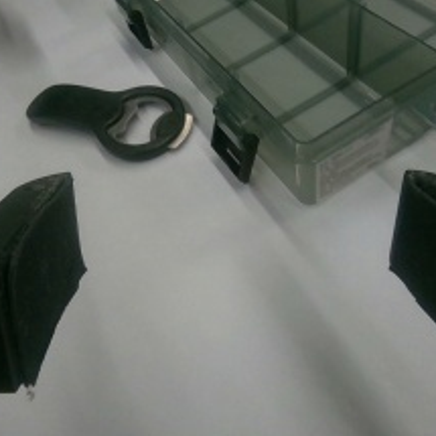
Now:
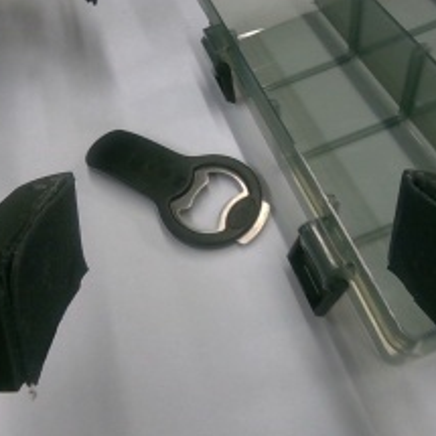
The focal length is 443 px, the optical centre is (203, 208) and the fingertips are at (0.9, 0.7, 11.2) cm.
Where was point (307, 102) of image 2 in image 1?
[213, 38]
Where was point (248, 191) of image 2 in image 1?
[172, 108]
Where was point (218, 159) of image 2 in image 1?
[142, 90]
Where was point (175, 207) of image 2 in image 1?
[111, 132]
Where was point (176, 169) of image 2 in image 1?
[107, 104]
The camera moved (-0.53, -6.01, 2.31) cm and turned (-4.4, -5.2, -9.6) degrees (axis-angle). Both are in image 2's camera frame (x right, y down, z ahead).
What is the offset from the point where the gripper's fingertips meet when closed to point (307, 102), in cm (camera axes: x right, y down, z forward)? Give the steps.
In image 1: (213, 38)
Lens distortion: small
With the camera's turn undone = (213, 38) rotated by (4.4, 5.2, 9.6) degrees = (287, 4)
Disparity in y = 4 - 102 = -98 px
Pixels from centre = 4 - 208 = -204 px
Depth = (focal length · move down - pixels from centre · move ahead) / disparity = (443 · (-6.01) - (-204) · 2.31) / (-98) = (-2662.43 - (-471.24)) / (-98) = -2191.19 / (-98) = 22.4 cm
Right of the camera = (x - centre x) · depth / focal length = (307 - 203) · 22.4 / 443 = 5.3 cm
Down from the camera = (y - centre y) · depth / focal length = (102 - 208) · 22.4 / 443 = -5.4 cm
Offset = (right, down, depth) - fingertips = (5.3, -5.4, 22.4) - (0.9, 0.7, 11.2) = (4.4, -6.1, 11.2) cm
Would closing now pinch that exact spot? no
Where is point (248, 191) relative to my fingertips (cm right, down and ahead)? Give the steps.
In image 1: (172, 108)
Lens distortion: small
With the camera's turn undone = (172, 108) rotated by (4.4, 5.2, 9.6) degrees = (232, 71)
Disparity in y = 71 - 191 = -120 px
Pixels from centre = 71 - 208 = -137 px
Depth = (focal length · move down - pixels from centre · move ahead) / disparity = (443 · (-6.01) - (-137) · 2.31) / (-120) = (-2662.43 - (-316.47)) / (-120) = -2345.96 / (-120) = 19.5 cm
Right of the camera = (x - centre x) · depth / focal length = (248 - 203) · 19.5 / 443 = 2.0 cm
Down from the camera = (y - centre y) · depth / focal length = (191 - 208) · 19.5 / 443 = -0.7 cm
Offset = (right, down, depth) - fingertips = (2.0, -0.7, 19.5) - (0.9, 0.7, 11.2) = (1.1, -1.4, 8.3) cm
Would closing now pinch that exact spot? no
